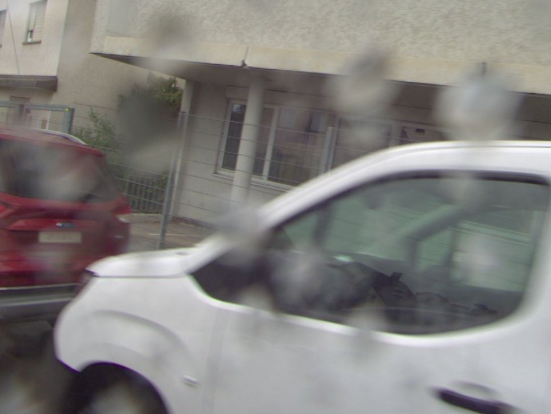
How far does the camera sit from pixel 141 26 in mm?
11207

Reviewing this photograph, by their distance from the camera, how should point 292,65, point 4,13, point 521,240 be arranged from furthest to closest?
1. point 4,13
2. point 292,65
3. point 521,240

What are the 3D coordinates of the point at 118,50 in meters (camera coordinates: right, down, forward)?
(-2.97, -2.88, 10.97)

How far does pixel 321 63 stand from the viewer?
8354mm

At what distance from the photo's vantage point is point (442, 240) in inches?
66.7

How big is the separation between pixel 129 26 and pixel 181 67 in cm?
168

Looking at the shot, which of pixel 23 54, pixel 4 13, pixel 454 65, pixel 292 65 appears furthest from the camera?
pixel 4 13

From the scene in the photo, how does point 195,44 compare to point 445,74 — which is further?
point 195,44

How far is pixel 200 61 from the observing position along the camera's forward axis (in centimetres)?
972

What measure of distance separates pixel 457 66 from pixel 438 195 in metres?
6.00

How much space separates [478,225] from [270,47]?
8.18 metres

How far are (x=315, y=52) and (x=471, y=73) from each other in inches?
96.7

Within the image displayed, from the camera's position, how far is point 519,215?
4.96 ft

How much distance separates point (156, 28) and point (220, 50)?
2.14m

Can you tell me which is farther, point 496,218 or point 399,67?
point 399,67

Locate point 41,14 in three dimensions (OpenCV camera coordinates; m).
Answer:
(-7.53, -6.02, 18.74)

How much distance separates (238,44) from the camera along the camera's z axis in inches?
385

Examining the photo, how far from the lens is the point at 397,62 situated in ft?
25.1

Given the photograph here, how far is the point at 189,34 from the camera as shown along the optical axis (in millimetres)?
10469

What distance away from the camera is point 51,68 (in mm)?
17154

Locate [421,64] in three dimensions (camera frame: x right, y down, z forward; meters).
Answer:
(1.99, -1.85, 7.44)

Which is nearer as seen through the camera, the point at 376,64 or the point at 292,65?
the point at 376,64

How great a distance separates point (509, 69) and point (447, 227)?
589cm
